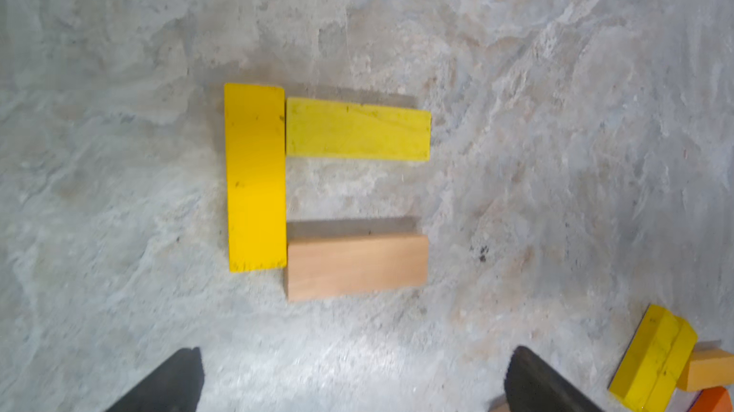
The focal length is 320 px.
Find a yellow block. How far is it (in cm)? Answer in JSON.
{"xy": [333, 129], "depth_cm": 17.5}
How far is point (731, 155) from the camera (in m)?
0.342
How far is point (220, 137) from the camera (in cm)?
16.4
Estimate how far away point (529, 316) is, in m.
0.248
